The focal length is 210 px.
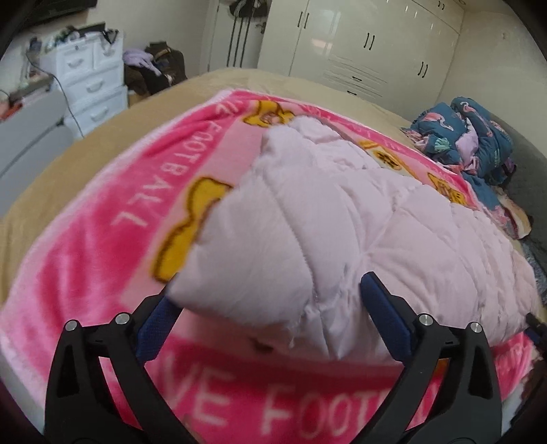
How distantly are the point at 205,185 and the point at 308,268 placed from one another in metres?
0.232

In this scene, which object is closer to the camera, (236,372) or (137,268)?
(236,372)

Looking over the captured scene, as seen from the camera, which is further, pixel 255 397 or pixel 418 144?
pixel 418 144

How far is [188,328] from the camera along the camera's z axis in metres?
0.154

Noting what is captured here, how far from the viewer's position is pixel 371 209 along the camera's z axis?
0.159m

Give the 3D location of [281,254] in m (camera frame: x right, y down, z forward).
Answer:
(0.003, 0.017, 0.091)

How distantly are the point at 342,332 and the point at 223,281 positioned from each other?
0.067 meters

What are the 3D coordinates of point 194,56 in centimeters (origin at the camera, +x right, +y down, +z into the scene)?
(-116.2, -237.8, 227.0)

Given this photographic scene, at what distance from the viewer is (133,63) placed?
0.927 meters

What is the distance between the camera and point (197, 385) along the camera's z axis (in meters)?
0.119

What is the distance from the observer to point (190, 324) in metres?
0.157

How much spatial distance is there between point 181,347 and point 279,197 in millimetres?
147

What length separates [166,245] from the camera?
208 mm

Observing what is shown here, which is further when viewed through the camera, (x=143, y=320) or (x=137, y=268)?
(x=137, y=268)

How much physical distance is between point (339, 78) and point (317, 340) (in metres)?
2.774

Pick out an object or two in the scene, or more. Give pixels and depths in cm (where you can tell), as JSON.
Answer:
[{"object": "bright pink fleece blanket", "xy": [85, 273]}, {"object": "beige bed", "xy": [68, 164]}, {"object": "pale pink quilted jacket", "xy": [359, 219], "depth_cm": 15.0}]

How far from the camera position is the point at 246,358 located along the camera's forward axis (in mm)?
148

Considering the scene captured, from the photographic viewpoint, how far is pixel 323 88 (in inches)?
49.03
